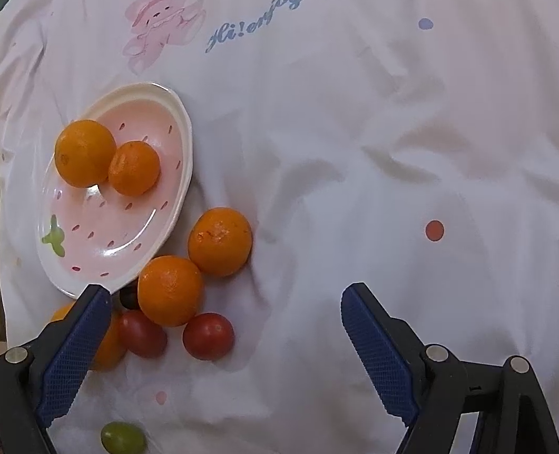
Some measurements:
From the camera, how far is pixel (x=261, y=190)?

205mm

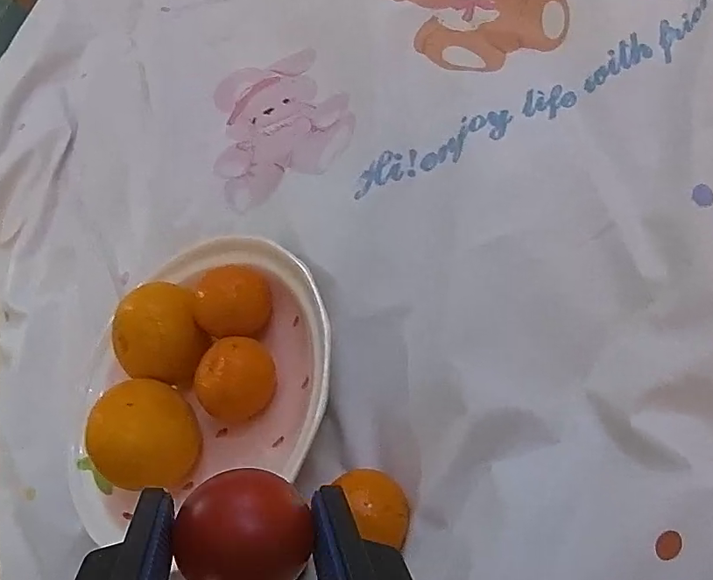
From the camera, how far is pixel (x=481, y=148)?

268mm

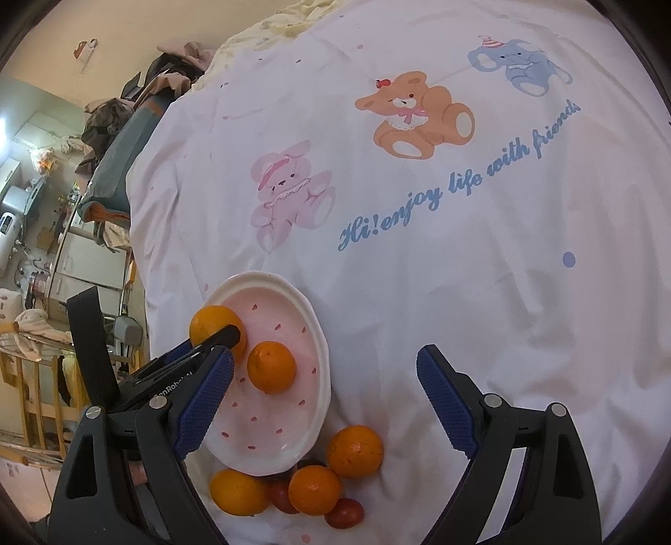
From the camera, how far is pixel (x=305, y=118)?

294mm

